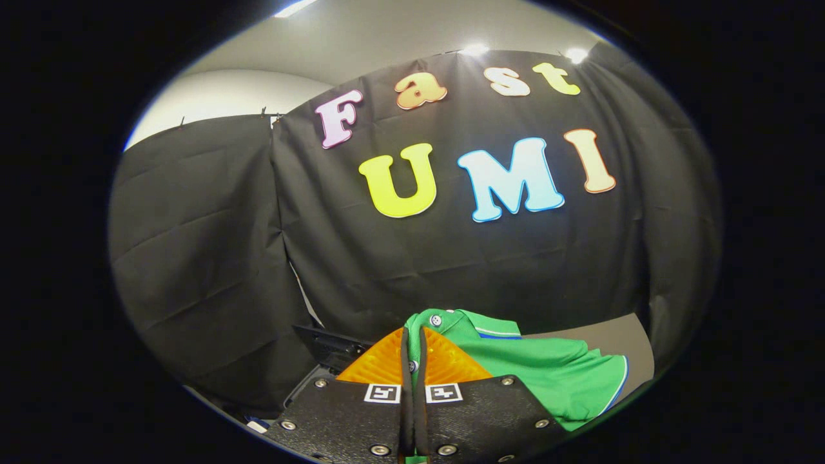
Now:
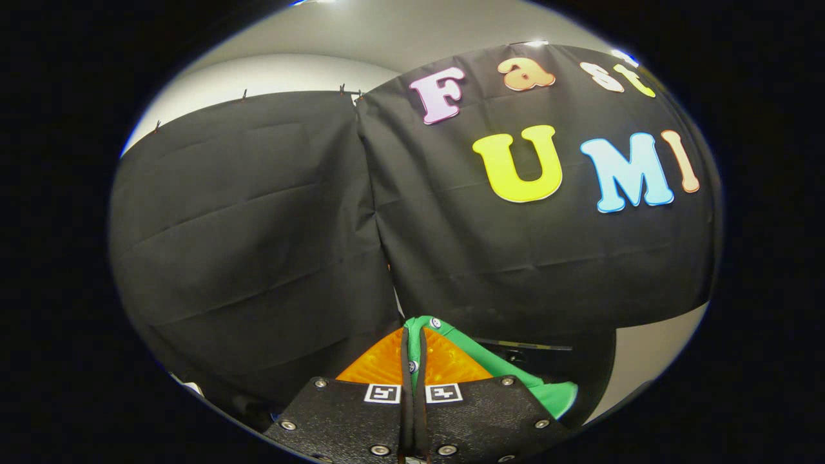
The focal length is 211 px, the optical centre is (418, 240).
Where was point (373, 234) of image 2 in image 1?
[281, 250]
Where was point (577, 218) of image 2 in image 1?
[455, 229]
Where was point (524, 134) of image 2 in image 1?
[403, 154]
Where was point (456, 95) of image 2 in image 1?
[351, 119]
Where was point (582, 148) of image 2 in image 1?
[460, 162]
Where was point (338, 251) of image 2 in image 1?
[254, 267]
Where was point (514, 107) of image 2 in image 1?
[401, 126]
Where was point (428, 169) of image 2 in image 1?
[322, 190]
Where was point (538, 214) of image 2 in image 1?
[417, 227]
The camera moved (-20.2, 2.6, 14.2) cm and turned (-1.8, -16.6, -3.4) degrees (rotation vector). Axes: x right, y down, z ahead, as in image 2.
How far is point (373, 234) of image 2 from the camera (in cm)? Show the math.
In image 1: (281, 250)
Lens distortion: too large to triangulate
Depth by eye: about 90.2 cm
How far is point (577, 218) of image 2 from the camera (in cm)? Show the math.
In image 1: (455, 229)
Lens distortion: too large to triangulate
Depth by eye: about 60.9 cm
